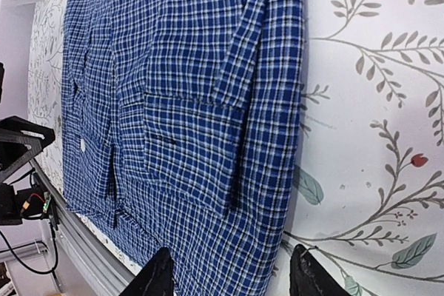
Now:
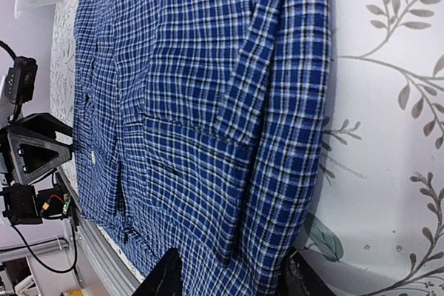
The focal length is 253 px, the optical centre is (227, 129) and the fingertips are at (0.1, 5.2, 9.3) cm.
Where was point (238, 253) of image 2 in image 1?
[236, 205]
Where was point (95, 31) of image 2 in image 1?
[87, 26]
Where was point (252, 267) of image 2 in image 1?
[254, 212]
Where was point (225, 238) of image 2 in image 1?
[224, 189]
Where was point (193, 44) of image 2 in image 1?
[191, 31]
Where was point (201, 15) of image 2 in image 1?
[199, 8]
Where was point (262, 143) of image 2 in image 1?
[252, 106]
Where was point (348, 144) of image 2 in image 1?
[320, 103]
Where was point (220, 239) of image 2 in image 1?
[218, 192]
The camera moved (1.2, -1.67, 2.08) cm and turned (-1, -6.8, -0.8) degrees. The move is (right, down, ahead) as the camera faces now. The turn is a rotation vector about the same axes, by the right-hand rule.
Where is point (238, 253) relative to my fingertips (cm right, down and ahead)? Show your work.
Same point in image 1: (236, 205)
Lens distortion: too large to triangulate
Estimated depth ≈ 9.6 cm
Right of the camera ≈ 0.4 cm
Down from the camera ≈ 5.2 cm
Offset = (right, down, depth) − fingertips = (0.4, 5.2, 9.6) − (0.1, 5.2, 9.3) = (0.3, 0.0, 0.3) cm
Between the fingers? yes
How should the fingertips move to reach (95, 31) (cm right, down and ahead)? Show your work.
Same point in image 1: (87, 26)
Lens distortion: too large to triangulate
Estimated depth ≈ 19.8 cm
Right of the camera ≈ -12.1 cm
Down from the camera ≈ -8.9 cm
Offset = (right, down, depth) − fingertips = (-12.1, -8.9, 19.8) − (0.1, 5.2, 9.3) = (-12.2, -14.1, 10.5) cm
Between the fingers? no
